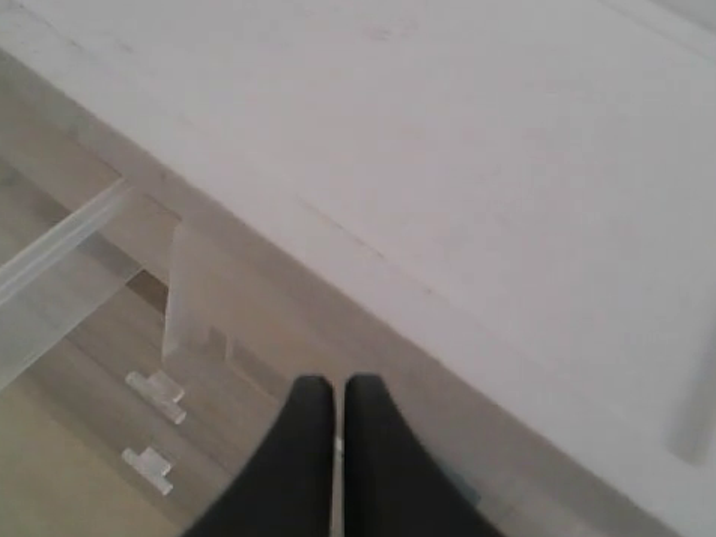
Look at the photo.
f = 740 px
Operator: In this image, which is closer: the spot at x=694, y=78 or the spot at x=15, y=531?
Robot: the spot at x=694, y=78
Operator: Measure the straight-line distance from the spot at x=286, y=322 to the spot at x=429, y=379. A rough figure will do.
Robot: 0.05 m
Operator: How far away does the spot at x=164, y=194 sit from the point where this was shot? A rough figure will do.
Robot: 0.22 m
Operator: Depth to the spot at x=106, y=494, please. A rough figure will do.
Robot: 0.38 m
